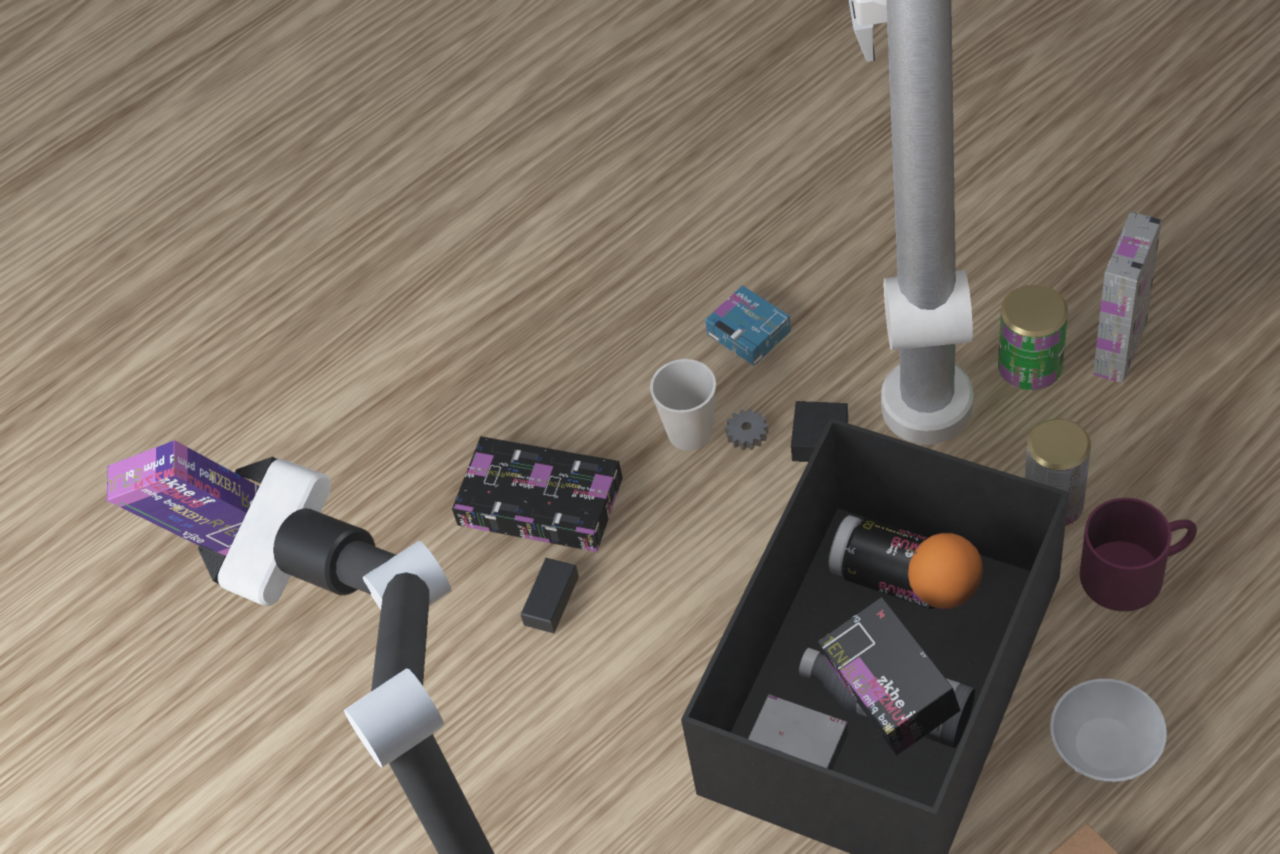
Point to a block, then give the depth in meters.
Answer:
(549, 595), 2.253 meters

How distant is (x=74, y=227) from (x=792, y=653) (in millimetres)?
1134

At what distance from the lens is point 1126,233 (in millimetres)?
2248

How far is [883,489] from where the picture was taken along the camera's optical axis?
2.23 meters

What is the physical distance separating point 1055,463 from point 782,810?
18.30 inches

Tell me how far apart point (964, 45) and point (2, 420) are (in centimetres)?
130.8

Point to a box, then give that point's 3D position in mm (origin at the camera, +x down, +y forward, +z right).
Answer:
(1126, 296), at (-141, 2238, 527)

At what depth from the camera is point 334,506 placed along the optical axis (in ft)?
7.83

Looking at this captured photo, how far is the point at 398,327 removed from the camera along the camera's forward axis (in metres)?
2.53

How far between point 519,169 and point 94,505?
26.95 inches

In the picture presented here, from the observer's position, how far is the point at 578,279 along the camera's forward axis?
254.0 centimetres

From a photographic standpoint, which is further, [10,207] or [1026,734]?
[10,207]

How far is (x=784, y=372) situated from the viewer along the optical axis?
2424mm

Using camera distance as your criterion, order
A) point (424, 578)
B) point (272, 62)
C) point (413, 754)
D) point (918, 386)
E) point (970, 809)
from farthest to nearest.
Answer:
point (272, 62) > point (918, 386) > point (970, 809) > point (424, 578) > point (413, 754)

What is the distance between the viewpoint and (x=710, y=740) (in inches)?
78.71

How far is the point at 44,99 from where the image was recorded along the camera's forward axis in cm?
282.8

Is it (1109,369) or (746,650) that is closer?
(746,650)

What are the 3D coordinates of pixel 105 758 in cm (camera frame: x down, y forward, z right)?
(35.8, 222.9, -57.7)

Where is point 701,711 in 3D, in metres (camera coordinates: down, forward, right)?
(0.280, 2.031, 0.060)
